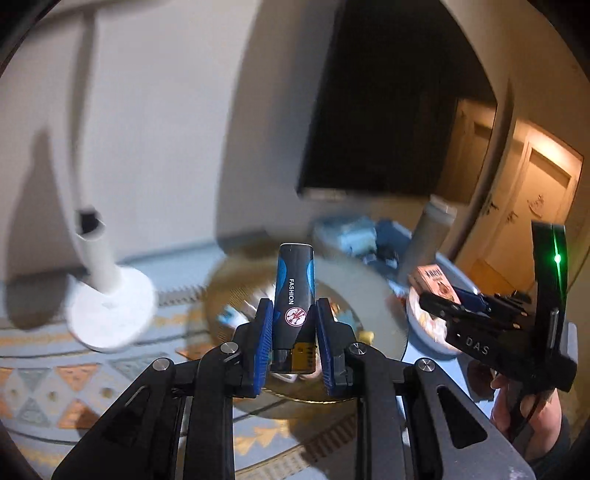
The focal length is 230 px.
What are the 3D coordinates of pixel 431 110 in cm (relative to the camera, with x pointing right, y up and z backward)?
(30.0, 29.3, -35.5)

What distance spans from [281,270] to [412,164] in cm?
43.4

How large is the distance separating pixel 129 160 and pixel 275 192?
267mm

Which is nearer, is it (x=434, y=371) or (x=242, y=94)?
(x=434, y=371)

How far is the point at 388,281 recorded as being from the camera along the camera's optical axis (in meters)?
0.469

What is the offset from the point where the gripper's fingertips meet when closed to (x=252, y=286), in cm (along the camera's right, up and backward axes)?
(-6.1, -2.6, -20.7)

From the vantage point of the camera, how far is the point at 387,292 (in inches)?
12.75

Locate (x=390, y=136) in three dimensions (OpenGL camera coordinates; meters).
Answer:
(0.173, 0.196, -0.341)

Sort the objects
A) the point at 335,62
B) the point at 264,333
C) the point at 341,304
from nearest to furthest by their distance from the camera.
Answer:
the point at 264,333 < the point at 335,62 < the point at 341,304

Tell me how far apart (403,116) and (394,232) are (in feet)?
0.980

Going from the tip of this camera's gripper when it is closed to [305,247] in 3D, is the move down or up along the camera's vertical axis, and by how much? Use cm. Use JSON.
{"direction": "up", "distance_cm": 3.4}

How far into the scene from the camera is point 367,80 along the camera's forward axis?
255mm

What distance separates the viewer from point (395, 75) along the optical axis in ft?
0.877

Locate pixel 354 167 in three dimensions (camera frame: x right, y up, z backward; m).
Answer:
(0.100, 0.127, -0.342)

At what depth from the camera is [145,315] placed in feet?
0.821

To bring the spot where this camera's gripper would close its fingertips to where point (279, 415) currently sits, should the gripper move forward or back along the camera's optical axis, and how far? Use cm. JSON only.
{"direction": "forward", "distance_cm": 7.3}

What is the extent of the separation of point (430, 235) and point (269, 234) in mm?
333

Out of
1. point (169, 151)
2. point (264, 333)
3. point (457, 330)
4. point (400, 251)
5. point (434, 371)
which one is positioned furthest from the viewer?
point (400, 251)

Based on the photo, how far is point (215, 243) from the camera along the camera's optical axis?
1.348ft

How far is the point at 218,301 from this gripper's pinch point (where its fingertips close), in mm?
167

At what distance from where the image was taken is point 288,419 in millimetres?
202

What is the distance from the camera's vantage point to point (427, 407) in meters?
0.046

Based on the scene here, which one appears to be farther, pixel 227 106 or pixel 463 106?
pixel 463 106

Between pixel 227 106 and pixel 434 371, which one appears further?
pixel 227 106

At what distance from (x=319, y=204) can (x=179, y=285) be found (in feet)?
1.094

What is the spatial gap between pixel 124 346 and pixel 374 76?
0.516m

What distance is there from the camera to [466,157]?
22.07 inches
